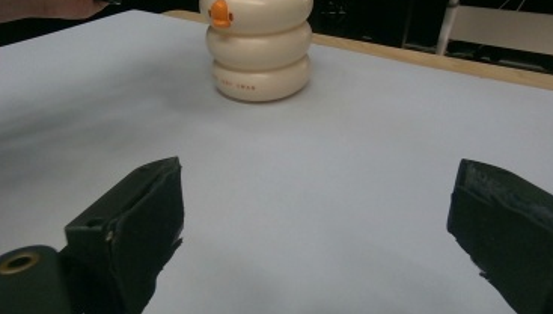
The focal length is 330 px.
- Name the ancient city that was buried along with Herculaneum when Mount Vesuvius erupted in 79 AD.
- Pompeii was buried in that eruption.
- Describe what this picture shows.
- Two dark gripper jaws are open over a white tabletop, with a cream-coloured, stacked-ring object with an orange beak standing near the far edge.
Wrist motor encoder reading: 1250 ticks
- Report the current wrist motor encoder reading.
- The wrist motor encoder reads 1250 ticks.
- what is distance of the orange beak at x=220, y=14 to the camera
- 26.7cm
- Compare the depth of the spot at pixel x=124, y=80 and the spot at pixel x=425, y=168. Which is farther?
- The spot at pixel x=124, y=80
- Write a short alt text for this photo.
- A cream ringed object with an orange beak stands on a white table beyond two dark gripper jaws.
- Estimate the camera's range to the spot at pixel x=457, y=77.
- 35.2cm
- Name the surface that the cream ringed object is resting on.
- A white tabletop
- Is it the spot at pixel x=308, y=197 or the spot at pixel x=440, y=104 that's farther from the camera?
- The spot at pixel x=440, y=104
